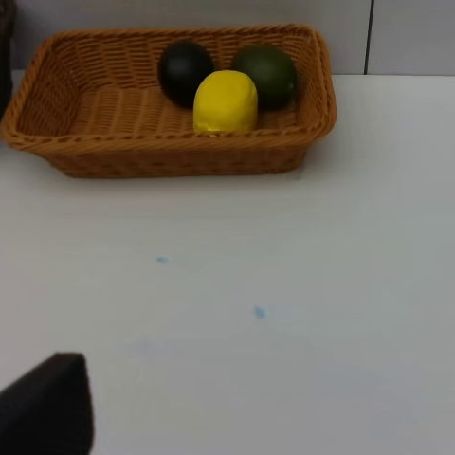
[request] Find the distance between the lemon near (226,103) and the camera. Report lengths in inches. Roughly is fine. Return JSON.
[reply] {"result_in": 20}
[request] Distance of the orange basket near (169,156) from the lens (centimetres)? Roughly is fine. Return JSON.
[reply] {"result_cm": 50}
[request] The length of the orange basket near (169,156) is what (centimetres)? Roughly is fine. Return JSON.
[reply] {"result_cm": 29}
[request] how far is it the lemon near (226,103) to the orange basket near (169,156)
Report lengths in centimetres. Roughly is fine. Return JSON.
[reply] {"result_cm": 7}
